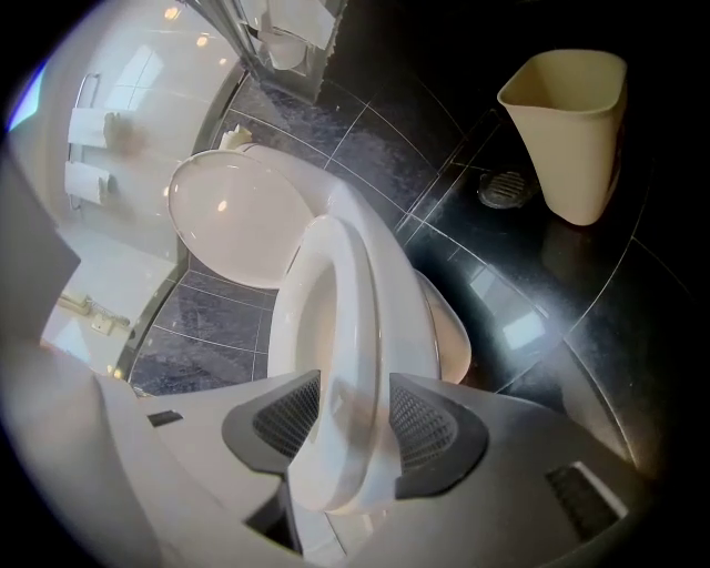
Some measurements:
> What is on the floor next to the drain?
A cream-colored bin
> I want to know how far the dark tiled floor @ (476, 277) is from the camera. Answer in a sentence.
The z-distance from the camera to the dark tiled floor @ (476, 277) is 41.8 centimeters.
> Depth to the spot at pixel (475, 326), please. Answer in a sentence.
The picture puts the spot at pixel (475, 326) at a depth of 39.0 centimeters.
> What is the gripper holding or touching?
The gripper's jaws are around the edge of the white toilet seat.
> Can you tell how far the spot at pixel (422, 186) is from the camera? Answer in a sentence.
The range from the camera to the spot at pixel (422, 186) is 62.7 centimeters.
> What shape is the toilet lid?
Rounded oval
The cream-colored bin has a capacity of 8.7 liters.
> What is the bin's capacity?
The bin's capacity is 8.7 liters.
